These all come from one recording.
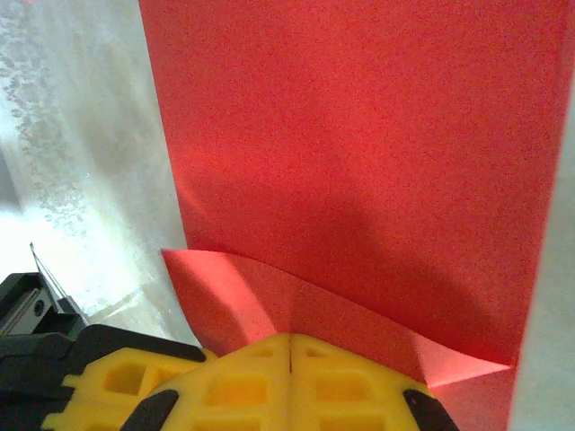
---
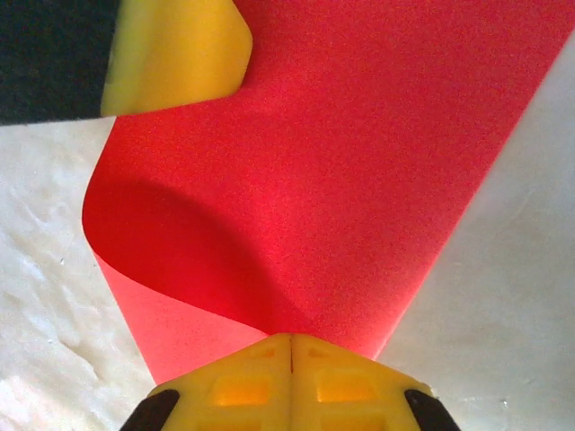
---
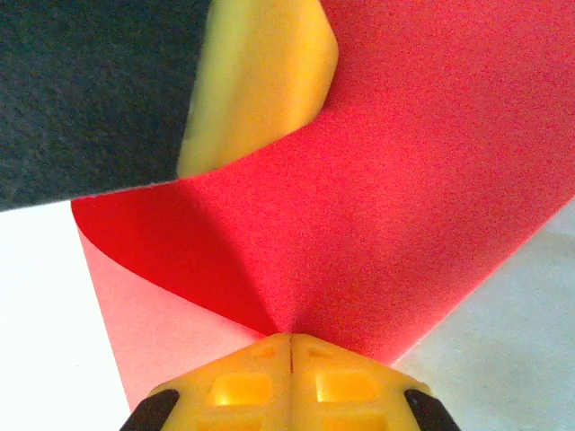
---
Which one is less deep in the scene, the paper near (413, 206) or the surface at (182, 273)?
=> the paper near (413, 206)
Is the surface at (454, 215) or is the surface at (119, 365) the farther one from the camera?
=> the surface at (119, 365)
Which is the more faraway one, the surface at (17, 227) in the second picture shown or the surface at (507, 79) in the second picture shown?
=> the surface at (17, 227) in the second picture shown
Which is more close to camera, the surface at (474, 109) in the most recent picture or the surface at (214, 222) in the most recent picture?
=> the surface at (474, 109) in the most recent picture
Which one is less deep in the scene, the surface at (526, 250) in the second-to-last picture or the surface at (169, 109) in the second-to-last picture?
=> the surface at (526, 250) in the second-to-last picture
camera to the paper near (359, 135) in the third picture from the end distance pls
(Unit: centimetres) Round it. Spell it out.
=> six centimetres
